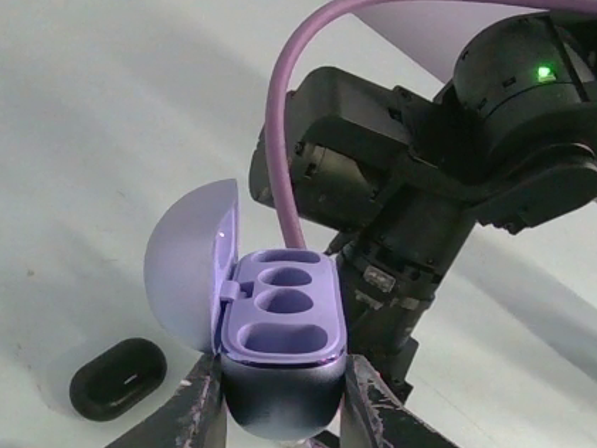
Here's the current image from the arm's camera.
### Can I get the width of the closed black case near x=118, y=377 (mm)?
39

### For this image, determine the depth of the closed black case near x=118, y=377. (Unit: mm)
384

### How long is the closed black case near x=118, y=377 from one end to the other (mm)?
64

### The green light near x=542, y=71 to the lavender charging case near x=282, y=316, how far (mm)?
194

### which is nearer, the lavender charging case near x=282, y=316 or the green light
lavender charging case

